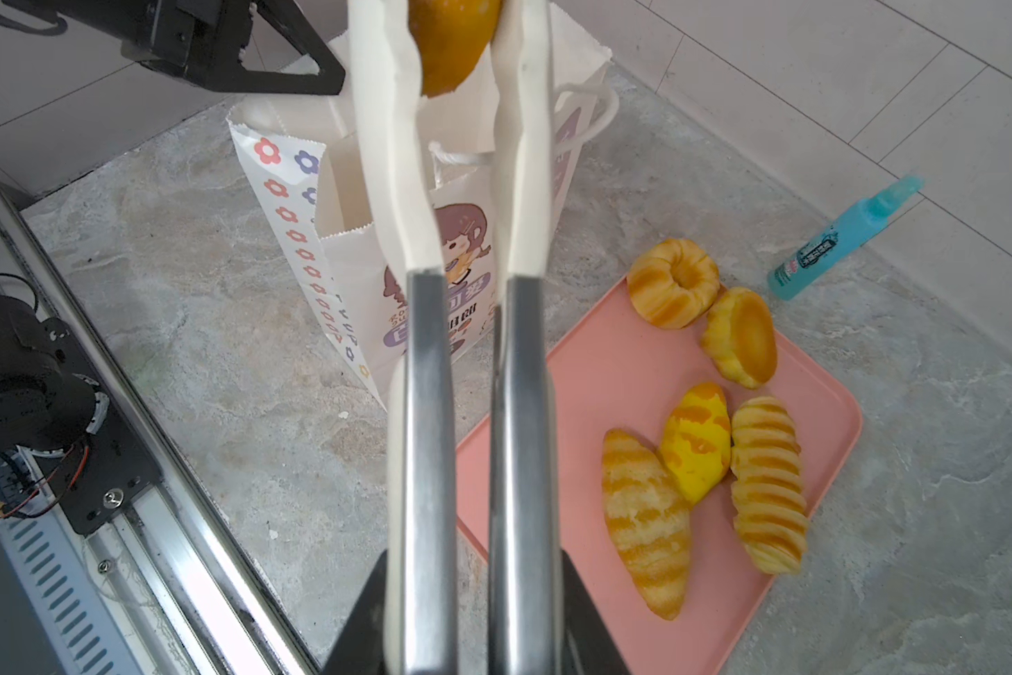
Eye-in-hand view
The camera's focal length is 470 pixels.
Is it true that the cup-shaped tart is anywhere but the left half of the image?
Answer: yes
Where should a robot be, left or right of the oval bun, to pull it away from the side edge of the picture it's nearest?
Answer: left
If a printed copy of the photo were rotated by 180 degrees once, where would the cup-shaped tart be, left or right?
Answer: left
